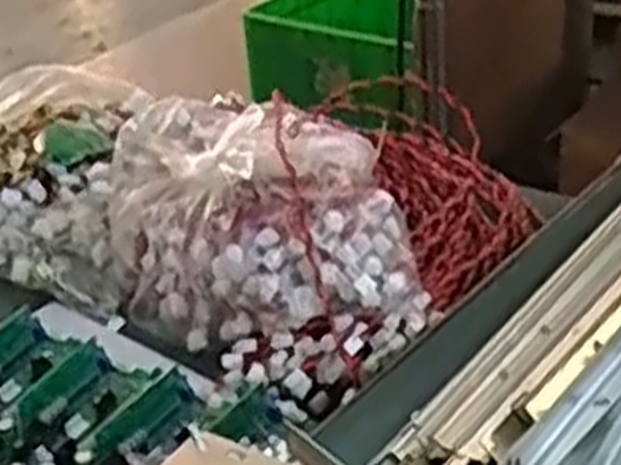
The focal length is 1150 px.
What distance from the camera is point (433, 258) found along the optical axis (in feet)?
2.82

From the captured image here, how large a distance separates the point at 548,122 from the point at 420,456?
2009mm

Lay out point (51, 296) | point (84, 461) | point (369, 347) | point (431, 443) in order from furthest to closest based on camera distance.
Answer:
point (51, 296)
point (369, 347)
point (84, 461)
point (431, 443)

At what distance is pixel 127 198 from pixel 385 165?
0.22 meters

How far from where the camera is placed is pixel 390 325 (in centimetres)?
78.1

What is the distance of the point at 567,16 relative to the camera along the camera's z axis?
2.49 metres

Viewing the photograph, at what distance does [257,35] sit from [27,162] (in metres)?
1.41

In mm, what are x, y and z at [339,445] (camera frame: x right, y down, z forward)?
(16, 120, 651)

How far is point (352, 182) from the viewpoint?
2.848 feet

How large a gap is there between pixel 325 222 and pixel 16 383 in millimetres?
246

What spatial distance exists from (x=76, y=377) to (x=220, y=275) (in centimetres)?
12.9

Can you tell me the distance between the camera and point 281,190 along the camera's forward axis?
0.83 m

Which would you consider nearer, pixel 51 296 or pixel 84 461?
pixel 84 461

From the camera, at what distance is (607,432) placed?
44.4cm

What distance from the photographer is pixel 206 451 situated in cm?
58.0

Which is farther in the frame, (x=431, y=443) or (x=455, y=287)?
(x=455, y=287)

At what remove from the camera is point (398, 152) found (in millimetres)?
1012

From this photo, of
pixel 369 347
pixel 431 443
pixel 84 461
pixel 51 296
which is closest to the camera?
pixel 431 443

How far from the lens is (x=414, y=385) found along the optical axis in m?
0.68

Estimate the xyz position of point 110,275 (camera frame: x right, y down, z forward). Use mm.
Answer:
(-162, 35, 923)

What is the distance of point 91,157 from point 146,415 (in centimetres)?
34.0

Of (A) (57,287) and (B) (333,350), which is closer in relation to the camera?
(B) (333,350)

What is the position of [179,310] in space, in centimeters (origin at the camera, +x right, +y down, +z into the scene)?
(-9.8, 5.9, 85.9)
